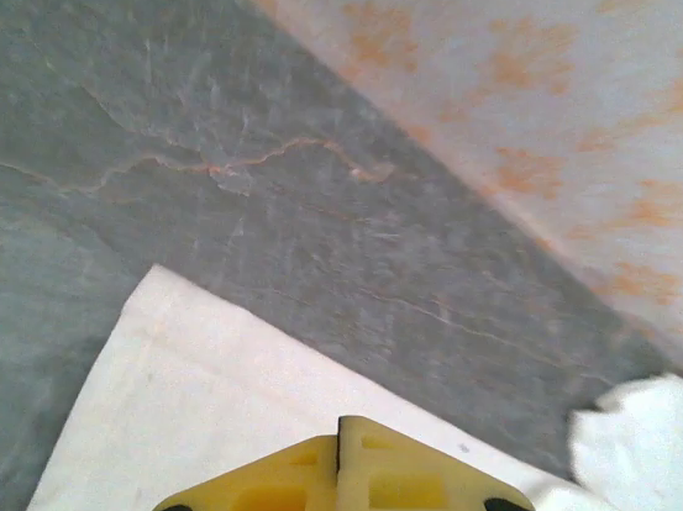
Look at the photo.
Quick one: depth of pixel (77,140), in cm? Pixel (77,140) appears at a camera distance of 25.3 cm.
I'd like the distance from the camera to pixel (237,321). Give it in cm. The distance from the camera to pixel (237,321) is 27.3 cm.
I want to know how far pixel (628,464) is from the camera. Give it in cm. From where the picture was taken, pixel (628,464) is about 39.8 cm away.
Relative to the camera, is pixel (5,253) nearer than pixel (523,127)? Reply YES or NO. YES
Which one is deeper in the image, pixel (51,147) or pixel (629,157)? Of pixel (629,157) and pixel (51,147), the one with the larger depth is pixel (629,157).
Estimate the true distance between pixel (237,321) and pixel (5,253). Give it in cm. The Euclidean distance from pixel (237,321) to pixel (5,253) measures 11.8 cm.
